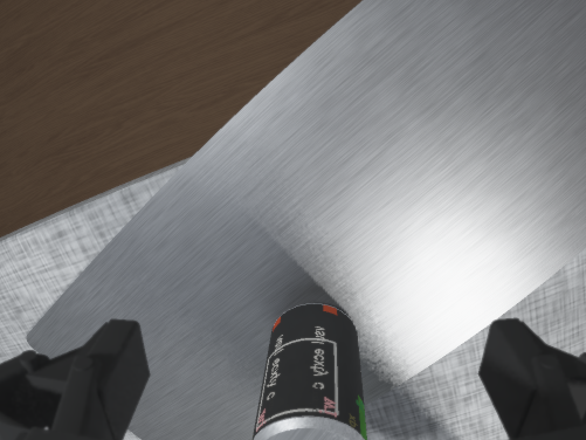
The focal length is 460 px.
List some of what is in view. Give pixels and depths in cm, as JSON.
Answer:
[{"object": "can", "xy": [311, 386], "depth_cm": 24.3}]

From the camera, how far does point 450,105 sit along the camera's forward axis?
10.73 inches

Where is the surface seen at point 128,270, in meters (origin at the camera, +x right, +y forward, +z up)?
(-0.126, 0.332, -0.039)

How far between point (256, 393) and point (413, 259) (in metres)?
0.18

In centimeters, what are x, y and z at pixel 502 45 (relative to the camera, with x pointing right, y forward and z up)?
(13.4, 25.5, 11.1)

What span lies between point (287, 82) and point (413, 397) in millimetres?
276

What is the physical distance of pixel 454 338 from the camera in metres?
0.34

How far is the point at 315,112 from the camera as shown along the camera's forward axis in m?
0.28

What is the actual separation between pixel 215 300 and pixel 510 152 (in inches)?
9.31

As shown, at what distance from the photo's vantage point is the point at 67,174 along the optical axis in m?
1.13

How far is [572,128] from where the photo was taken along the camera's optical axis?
0.27 m

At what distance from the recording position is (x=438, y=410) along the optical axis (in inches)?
14.50

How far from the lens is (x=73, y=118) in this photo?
3.512ft

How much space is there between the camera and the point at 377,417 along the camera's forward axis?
14.72 inches
